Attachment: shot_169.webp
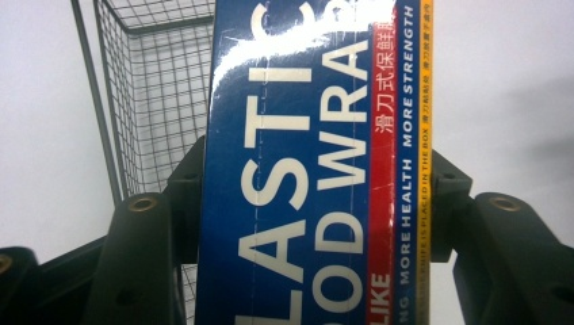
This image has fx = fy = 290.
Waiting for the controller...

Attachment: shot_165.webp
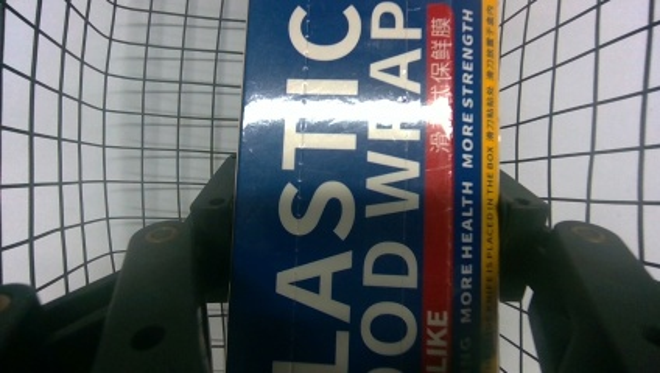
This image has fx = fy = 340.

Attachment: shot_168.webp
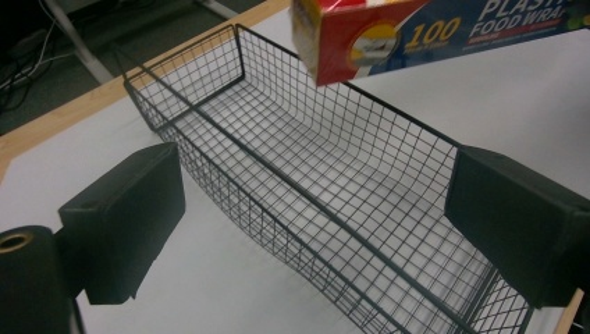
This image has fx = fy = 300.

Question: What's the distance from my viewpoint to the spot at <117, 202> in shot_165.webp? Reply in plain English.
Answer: 13.5 cm from the camera.

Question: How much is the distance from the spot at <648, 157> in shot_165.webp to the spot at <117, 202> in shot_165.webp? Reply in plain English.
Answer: My estimate is 23.3 cm.

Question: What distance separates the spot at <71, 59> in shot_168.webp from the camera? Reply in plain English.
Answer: Depth: 155.0 cm.

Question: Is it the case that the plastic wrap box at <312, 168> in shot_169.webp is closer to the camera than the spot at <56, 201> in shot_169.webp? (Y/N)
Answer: Y.

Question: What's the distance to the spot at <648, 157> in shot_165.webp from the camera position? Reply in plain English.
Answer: 15.4 cm.

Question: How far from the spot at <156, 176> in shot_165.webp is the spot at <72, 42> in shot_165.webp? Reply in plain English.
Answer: I get 6.2 cm.

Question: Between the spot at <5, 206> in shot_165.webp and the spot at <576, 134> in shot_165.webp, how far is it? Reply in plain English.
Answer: Close to 24.0 cm.

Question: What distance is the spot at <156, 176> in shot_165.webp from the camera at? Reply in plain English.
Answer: Roughly 13.5 cm from the viewpoint.

